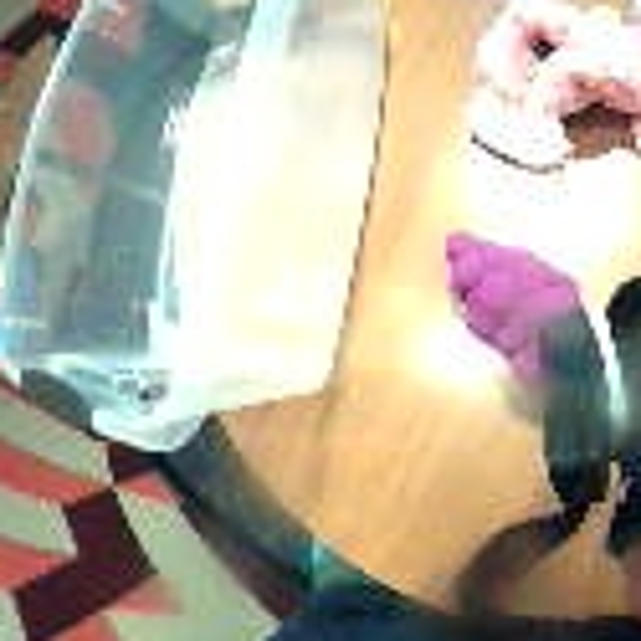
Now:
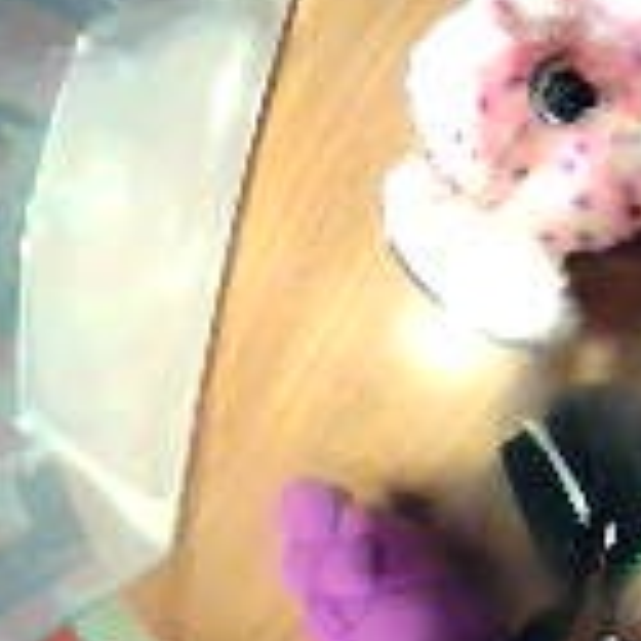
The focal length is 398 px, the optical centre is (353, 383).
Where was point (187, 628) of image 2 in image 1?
[329, 476]
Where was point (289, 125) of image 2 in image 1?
[397, 100]
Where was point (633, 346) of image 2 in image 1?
[604, 163]
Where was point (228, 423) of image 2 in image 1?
[376, 265]
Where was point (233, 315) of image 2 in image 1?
[375, 199]
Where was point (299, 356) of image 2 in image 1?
[425, 208]
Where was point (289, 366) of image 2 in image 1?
[419, 216]
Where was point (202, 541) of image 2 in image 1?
[353, 369]
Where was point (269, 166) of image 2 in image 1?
[390, 124]
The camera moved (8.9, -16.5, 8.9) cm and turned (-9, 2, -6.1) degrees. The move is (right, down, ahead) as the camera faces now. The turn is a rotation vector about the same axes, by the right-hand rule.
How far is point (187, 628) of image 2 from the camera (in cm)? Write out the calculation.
Match in image 1: (329, 476)
Lens distortion: too large to triangulate
Depth ≈ 26.0 cm
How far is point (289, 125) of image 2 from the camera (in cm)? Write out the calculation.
Match in image 1: (397, 100)
Lens distortion: too large to triangulate
Depth ≈ 17.2 cm
